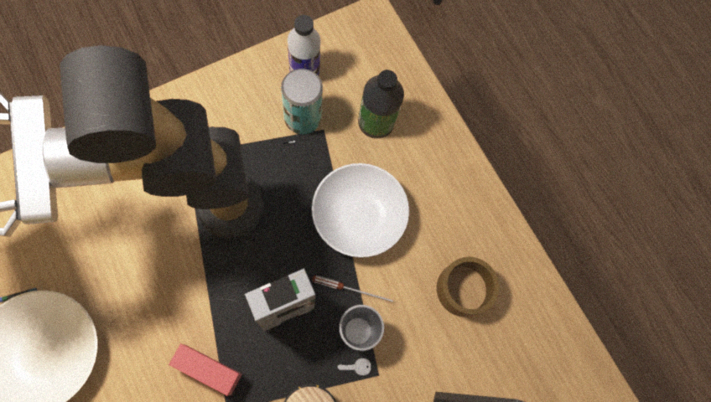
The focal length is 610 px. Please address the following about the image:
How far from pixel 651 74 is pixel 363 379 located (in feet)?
5.018

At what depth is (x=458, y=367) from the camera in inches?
38.35

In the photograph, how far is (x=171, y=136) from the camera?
65.4 cm

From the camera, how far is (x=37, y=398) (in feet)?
2.948

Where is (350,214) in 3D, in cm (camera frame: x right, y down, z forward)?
(-0.8, 2.3, 102.7)

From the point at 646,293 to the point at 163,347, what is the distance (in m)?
1.387

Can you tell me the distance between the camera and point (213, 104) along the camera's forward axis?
1.071 metres

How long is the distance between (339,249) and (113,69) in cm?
48.3

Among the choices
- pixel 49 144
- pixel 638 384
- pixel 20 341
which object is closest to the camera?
pixel 49 144

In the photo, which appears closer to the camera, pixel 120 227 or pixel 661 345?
pixel 120 227

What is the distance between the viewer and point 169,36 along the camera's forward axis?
6.110 feet

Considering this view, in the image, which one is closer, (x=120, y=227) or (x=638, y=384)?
(x=120, y=227)

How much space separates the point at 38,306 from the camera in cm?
93.4

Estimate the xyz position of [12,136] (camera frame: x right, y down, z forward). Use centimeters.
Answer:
(-37.9, -7.1, 67.1)

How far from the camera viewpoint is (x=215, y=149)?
2.541 ft

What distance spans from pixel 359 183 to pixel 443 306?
24.9 centimetres

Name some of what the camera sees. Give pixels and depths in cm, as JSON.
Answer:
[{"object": "block", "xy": [205, 369], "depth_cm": 89.7}, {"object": "bowl", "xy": [360, 209], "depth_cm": 103.1}, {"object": "screwdriver", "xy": [340, 286], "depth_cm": 98.5}, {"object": "bottle", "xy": [381, 105], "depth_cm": 95.9}]

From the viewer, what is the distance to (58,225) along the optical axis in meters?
0.991
